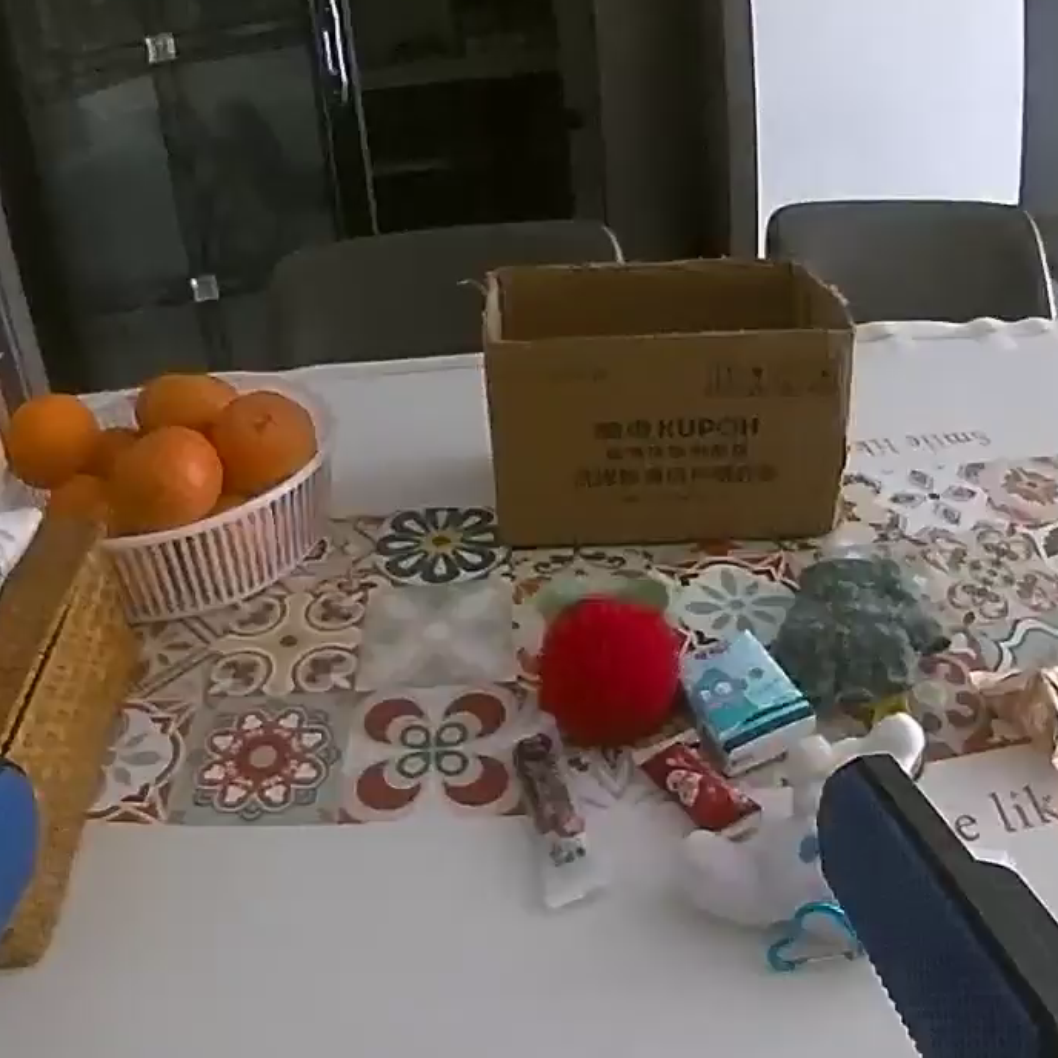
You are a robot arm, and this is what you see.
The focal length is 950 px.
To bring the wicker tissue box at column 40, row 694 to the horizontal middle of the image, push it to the right.
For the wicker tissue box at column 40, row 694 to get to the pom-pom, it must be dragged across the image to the right.
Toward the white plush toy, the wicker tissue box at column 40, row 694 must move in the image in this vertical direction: down.
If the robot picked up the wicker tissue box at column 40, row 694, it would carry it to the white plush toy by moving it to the right in the frame.
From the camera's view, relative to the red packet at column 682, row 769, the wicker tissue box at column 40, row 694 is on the left.
